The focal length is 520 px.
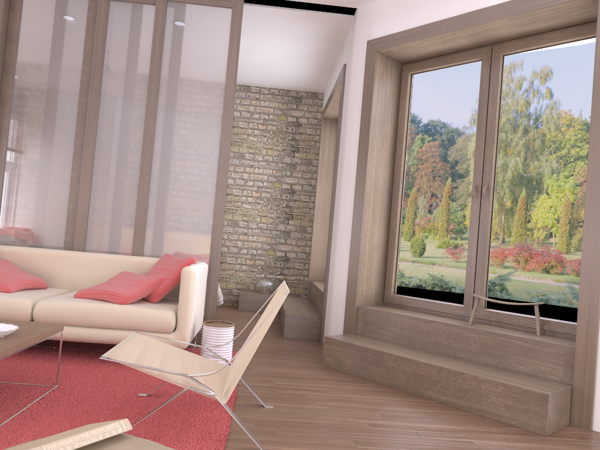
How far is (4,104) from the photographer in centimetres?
476

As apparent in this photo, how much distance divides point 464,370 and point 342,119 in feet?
9.29

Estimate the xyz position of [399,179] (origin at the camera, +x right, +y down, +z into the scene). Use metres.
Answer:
(0.92, -0.43, 4.80)

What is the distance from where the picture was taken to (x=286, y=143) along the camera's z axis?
768cm

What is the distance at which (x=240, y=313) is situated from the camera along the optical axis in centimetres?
681

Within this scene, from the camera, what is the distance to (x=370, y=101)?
15.3ft

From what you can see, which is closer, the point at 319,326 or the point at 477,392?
the point at 477,392

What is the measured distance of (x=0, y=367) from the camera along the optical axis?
3388 mm

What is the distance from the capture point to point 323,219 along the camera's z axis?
7250mm

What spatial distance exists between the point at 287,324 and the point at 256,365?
4.25ft

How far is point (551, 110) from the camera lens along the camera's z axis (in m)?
3.90

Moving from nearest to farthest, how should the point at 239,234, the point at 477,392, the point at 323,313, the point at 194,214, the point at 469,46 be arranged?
the point at 477,392, the point at 469,46, the point at 194,214, the point at 323,313, the point at 239,234

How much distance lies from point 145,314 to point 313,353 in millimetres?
1692

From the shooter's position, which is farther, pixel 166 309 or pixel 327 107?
pixel 327 107

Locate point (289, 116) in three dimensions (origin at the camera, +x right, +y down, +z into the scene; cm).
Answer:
(-15, -160, 770)

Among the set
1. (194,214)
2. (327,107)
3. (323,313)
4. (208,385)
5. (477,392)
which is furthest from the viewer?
(327,107)

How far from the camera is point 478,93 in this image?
14.2ft

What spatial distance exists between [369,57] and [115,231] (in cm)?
281

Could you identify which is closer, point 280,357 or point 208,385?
point 208,385

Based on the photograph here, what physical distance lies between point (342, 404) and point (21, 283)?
260 centimetres

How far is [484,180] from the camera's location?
4.21m

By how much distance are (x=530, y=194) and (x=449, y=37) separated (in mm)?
1428

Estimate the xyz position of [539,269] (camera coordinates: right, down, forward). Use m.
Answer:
(1.78, 0.33, 3.86)
